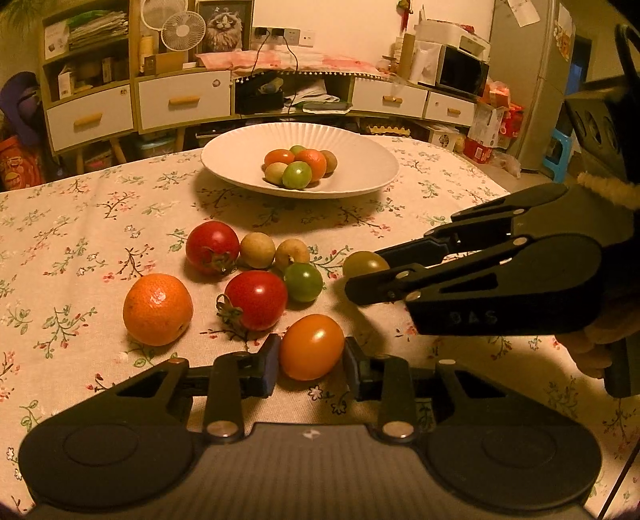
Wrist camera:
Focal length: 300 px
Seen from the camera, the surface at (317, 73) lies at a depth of 105.5 cm.
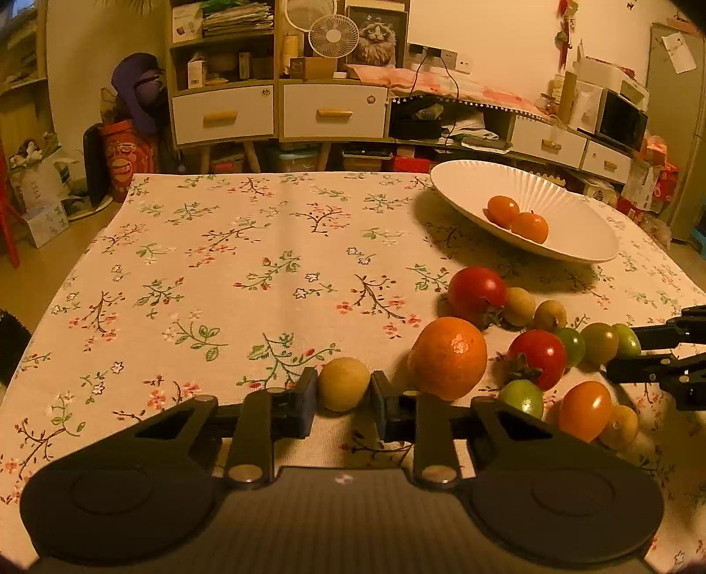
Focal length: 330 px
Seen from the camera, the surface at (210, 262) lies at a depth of 23.7 cm.
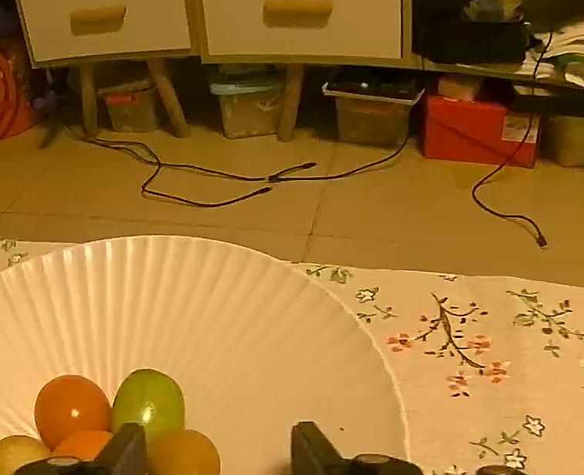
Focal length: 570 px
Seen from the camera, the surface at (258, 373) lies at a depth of 21.0 cm.
